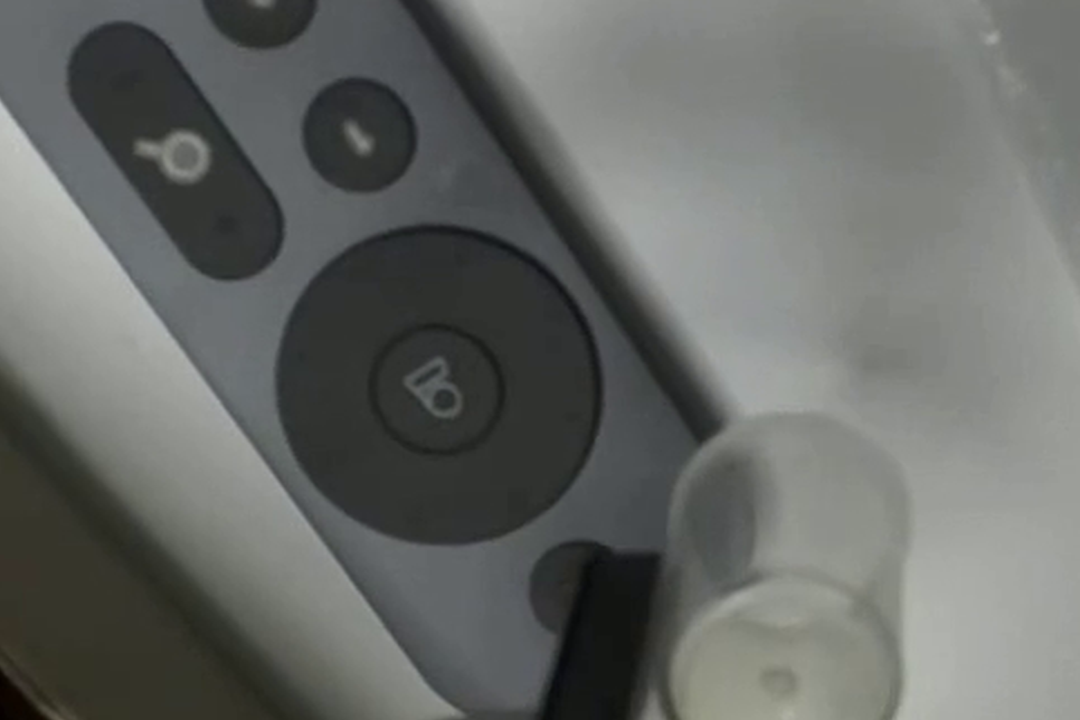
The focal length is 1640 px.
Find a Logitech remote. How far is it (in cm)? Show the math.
Pixel: (226, 119)
Opposite edges: (115, 255), (423, 32)
Size in pixels = √((423 - 115)² + (255 - 32)²) = 380 px
Actual size ≈ 4.5 cm
Depth = focal length · actual size / size in pixels = 1640 · 4.5 / 380 = 19.4 cm
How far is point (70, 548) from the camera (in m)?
0.194
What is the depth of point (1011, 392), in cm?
20.5
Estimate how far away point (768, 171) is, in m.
0.198
